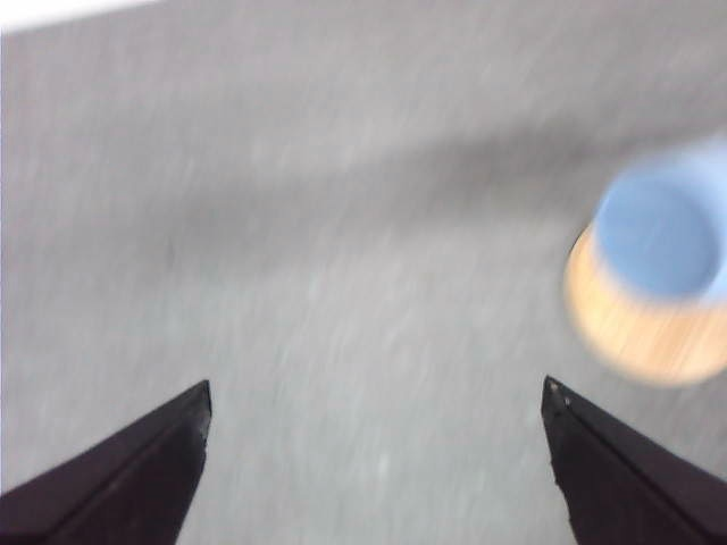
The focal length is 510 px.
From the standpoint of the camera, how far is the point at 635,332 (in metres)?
0.41

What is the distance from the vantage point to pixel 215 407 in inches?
16.78

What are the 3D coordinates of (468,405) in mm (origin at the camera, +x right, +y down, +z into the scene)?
(73, 109, 419)

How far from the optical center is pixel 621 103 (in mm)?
466

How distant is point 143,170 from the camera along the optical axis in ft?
1.55

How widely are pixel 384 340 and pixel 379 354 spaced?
1.3 cm

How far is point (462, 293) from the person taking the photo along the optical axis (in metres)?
0.44

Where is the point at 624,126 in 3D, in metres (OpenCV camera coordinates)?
(0.219, -0.129, 0.461)

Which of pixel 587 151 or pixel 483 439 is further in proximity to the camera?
pixel 587 151

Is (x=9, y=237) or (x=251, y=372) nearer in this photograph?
(x=251, y=372)

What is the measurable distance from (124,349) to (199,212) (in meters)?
0.13

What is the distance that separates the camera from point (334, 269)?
447 mm

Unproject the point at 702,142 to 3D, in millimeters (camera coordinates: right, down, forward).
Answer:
(284, -113, 454)

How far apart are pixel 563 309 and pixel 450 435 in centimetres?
14.0

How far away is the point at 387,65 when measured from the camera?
0.48 metres

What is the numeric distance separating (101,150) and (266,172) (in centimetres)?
15.5

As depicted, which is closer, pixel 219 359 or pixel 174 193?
pixel 219 359

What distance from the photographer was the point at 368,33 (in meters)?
0.49

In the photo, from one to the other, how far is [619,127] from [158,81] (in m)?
0.43

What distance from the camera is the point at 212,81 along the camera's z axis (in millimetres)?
489

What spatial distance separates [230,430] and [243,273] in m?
0.13
